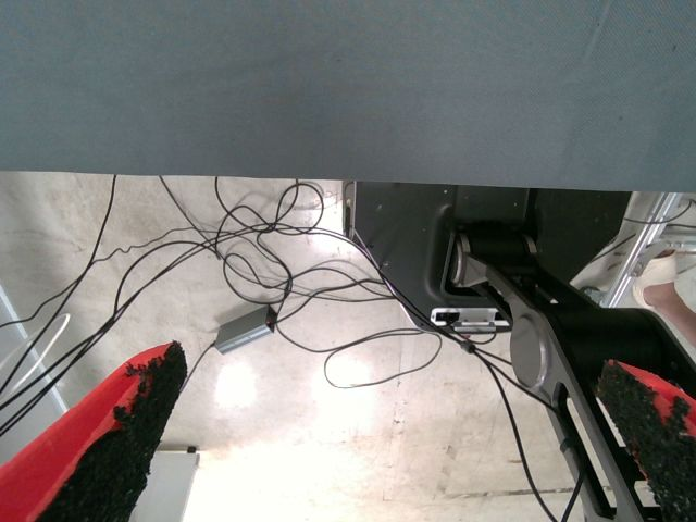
front-most of the spot at pixel (529, 150), the spot at pixel (464, 328): The spot at pixel (529, 150)
estimated depth of the spot at pixel (474, 458): 2.103 m
distance the spot at pixel (464, 328) to the spot at pixel (529, 150): 0.883 m
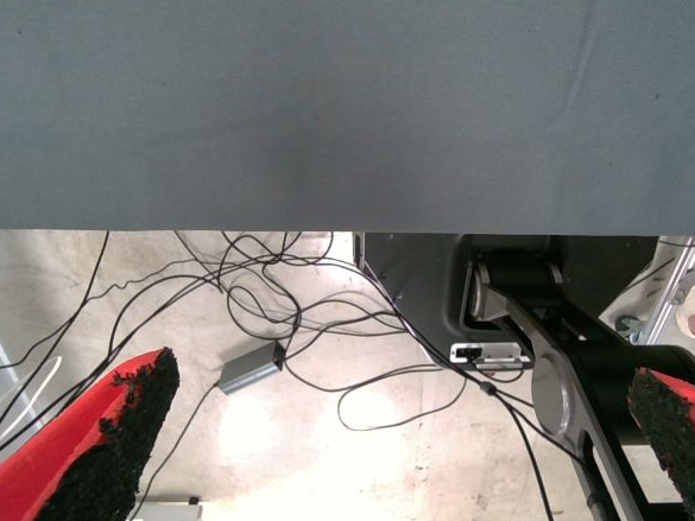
front-most of the spot at pixel (487, 211), the spot at pixel (510, 494): The spot at pixel (487, 211)
estimated depth of the spot at pixel (374, 477): 1.866 m
distance the spot at pixel (374, 477) to the spot at pixel (329, 173): 1.874 m
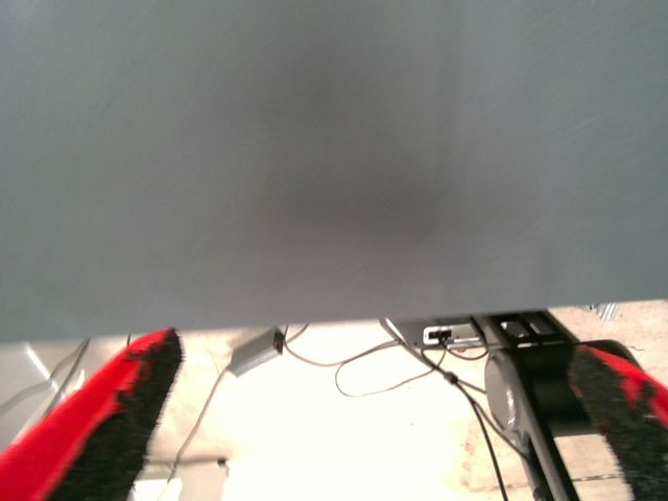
front-most of the spot at pixel (430, 421), the spot at pixel (224, 218): The spot at pixel (224, 218)
estimated depth of the spot at pixel (328, 194): 0.202 m
distance the spot at pixel (328, 194) to the spot at pixel (429, 338): 0.911 m
